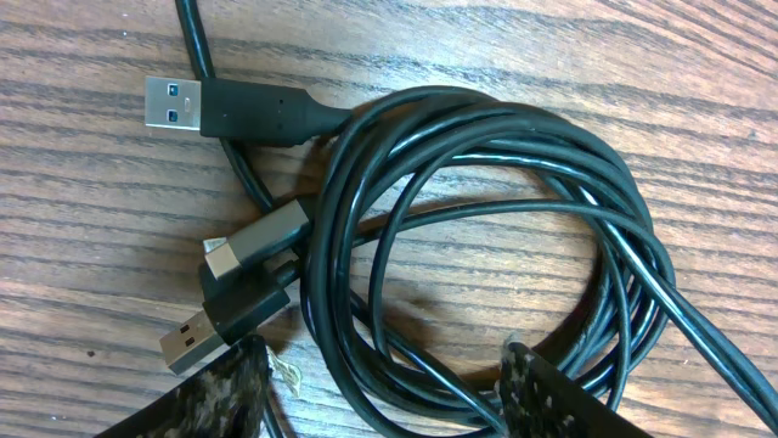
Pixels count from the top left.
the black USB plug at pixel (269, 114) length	49 millimetres
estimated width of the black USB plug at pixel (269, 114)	14 millimetres
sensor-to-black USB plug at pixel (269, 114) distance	101 millimetres
